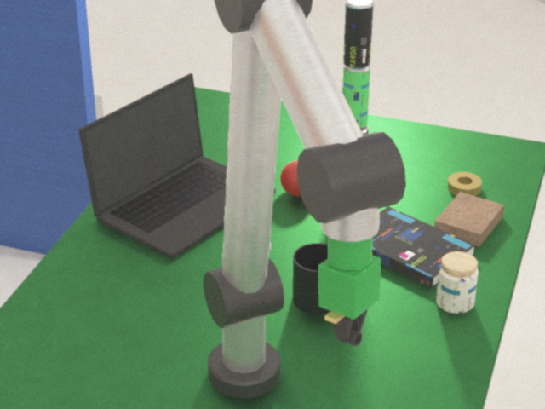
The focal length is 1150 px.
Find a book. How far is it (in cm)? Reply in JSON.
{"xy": [414, 245], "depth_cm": 219.7}
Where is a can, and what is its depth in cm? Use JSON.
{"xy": [357, 93], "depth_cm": 225.3}
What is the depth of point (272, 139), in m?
1.606
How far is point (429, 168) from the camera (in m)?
2.484
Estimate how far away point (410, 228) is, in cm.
224.6
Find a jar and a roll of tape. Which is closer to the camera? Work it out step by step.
Jar: pixel (457, 282), depth: about 201.6 cm
Roll of tape: pixel (467, 180), depth: about 242.2 cm
Depths: 201.6 < 242.2
Answer: jar
